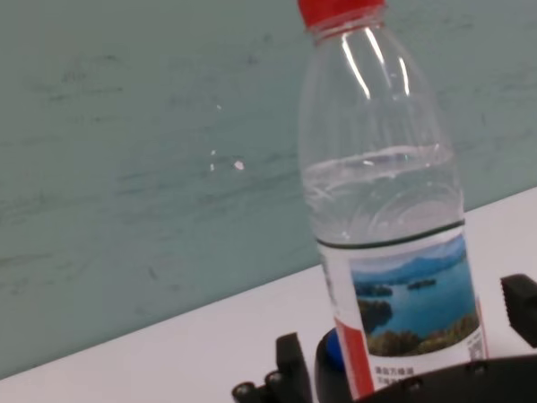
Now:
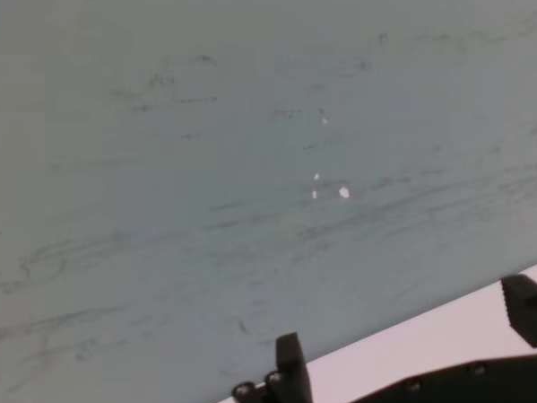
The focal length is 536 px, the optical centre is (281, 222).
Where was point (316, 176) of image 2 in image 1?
[213, 152]
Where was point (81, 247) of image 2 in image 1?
[12, 206]
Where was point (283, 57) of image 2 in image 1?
[178, 56]
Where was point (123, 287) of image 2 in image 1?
[48, 239]
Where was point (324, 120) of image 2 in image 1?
[218, 106]
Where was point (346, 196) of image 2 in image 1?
[241, 168]
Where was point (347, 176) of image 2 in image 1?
[240, 152]
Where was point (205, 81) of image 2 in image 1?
[111, 75]
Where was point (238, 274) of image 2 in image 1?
[146, 231]
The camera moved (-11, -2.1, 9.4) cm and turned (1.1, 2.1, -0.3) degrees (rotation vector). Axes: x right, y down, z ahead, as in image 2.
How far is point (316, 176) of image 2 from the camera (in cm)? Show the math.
In image 1: (213, 152)
Lens distortion: small
Corrected for the turn = (213, 152) rotated by (-1.1, -2.1, 0.3) degrees = (193, 162)
Shift in x = 193 - 316 = -123 px
Pixels from centre = 193 - 281 = -88 px
Depth = (focal length * move right - pixels from centre * move ahead) / shift = (536 * (-11) - (-88) * 9.4) / (-123) = (-5896 - (-827.2)) / (-123) = -5068.8 / (-123) = 41.2 cm
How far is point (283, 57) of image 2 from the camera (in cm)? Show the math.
In image 1: (178, 56)
Lens distortion: small
Corrected for the turn = (178, 56) rotated by (-1.1, -2.1, 0.3) degrees = (159, 65)
Shift in x = 159 - 283 = -124 px
Pixels from centre = 159 - 281 = -122 px
Depth = (focal length * move right - pixels from centre * move ahead) / shift = (536 * (-11) - (-122) * 9.4) / (-124) = (-5896 - (-1146.8)) / (-124) = -4749.2 / (-124) = 38.3 cm
